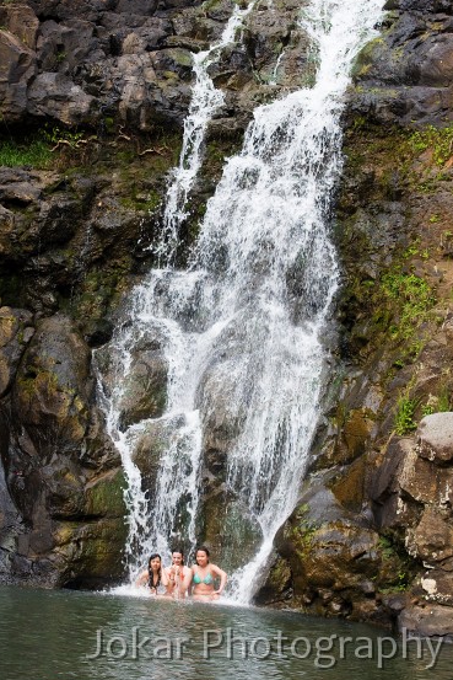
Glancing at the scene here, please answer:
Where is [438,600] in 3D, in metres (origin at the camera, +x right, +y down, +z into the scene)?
(2.81, 3.45, 12.82)

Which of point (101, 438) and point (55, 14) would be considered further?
point (55, 14)

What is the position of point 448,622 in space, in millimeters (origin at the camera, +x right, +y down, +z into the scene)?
(2856, 3629, 12450)

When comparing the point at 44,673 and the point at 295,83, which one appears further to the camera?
the point at 295,83

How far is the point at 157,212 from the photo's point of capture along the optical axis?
21.3 meters

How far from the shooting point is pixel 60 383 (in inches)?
715

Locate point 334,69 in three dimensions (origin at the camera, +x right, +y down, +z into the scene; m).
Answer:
(2.68, -6.70, 23.90)

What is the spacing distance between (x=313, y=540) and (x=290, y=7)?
54.9ft

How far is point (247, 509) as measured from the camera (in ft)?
54.5

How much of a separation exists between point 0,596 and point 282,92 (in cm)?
1397

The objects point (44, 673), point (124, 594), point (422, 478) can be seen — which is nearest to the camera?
point (44, 673)

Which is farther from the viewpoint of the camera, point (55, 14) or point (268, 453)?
point (55, 14)

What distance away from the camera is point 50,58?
948 inches

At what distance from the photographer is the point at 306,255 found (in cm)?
1999

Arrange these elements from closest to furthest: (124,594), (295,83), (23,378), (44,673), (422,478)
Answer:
(44,673)
(422,478)
(124,594)
(23,378)
(295,83)

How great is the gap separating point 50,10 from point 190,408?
12865 millimetres

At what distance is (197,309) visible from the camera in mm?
20151

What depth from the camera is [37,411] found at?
17942 mm

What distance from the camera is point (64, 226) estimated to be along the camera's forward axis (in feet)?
67.9

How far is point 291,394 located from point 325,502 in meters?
3.20

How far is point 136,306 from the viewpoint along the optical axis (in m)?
20.5

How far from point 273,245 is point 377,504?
7.34m

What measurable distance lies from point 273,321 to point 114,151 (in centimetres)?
629
